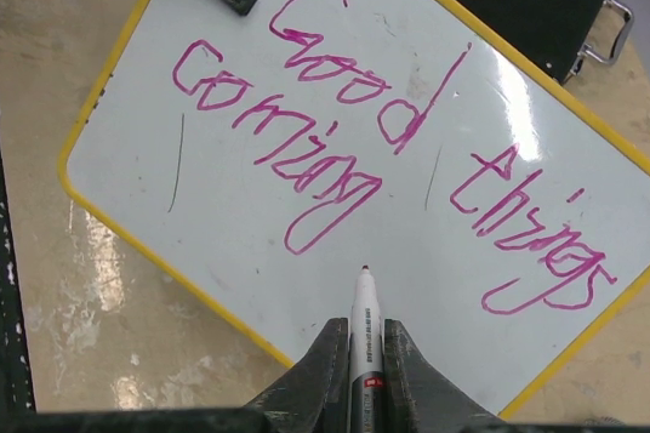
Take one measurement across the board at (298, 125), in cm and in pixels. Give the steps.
Physical span ≈ 28.9 cm
Endpoints: (140, 1), (577, 346)
Span in the image = √((577 − 140)² + (346 − 1)²) = 557 px
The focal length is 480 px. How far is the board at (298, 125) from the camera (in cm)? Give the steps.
Distance = focal length × physical span / span in the image = 480 × 28.9 / 557 = 24.9 cm
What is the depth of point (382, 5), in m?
0.230
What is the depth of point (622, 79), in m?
0.583
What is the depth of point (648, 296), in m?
0.500
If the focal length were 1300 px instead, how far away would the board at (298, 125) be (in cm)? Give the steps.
Distance = focal length × physical span / span in the image = 1300 × 28.9 / 557 = 67.5 cm
